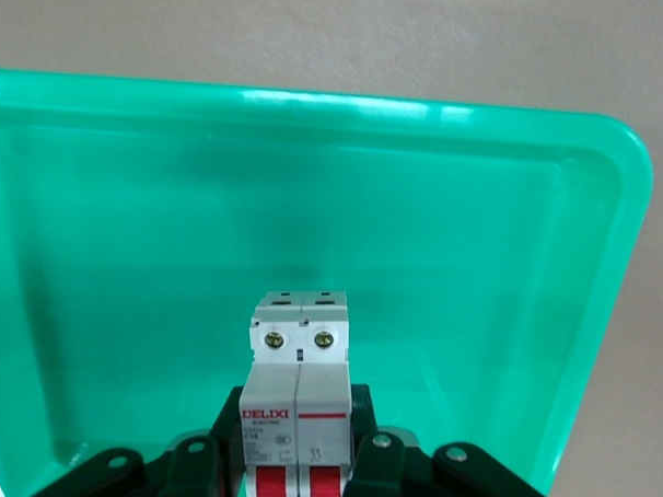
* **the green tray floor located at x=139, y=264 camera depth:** 9 inches
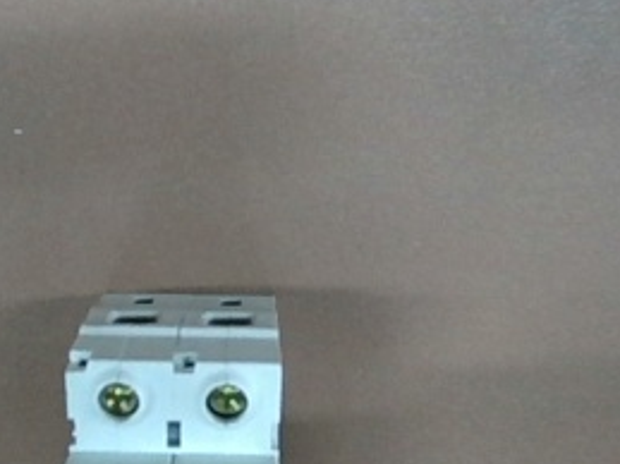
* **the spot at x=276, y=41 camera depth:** 7 inches
